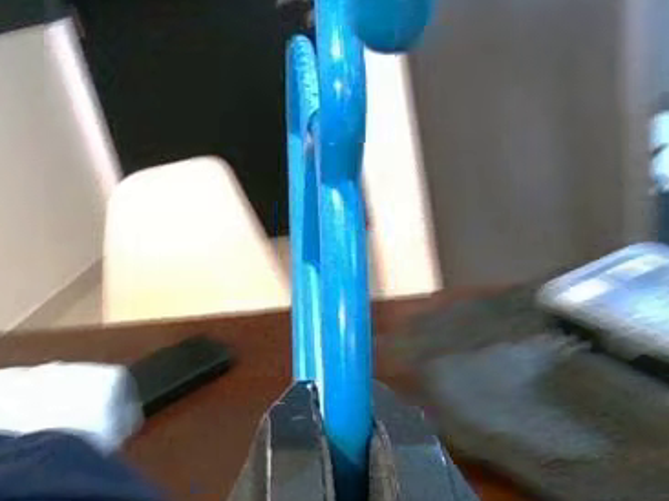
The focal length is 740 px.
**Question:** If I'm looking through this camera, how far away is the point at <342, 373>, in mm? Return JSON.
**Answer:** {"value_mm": 91}

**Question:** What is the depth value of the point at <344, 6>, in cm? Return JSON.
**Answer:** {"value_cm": 9.3}

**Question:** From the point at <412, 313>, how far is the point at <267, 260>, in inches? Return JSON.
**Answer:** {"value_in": 22.9}

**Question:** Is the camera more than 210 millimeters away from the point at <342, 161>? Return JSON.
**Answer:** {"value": false}

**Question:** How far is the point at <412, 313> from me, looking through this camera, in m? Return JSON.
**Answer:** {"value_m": 0.581}

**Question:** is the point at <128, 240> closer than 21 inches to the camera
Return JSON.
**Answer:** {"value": false}

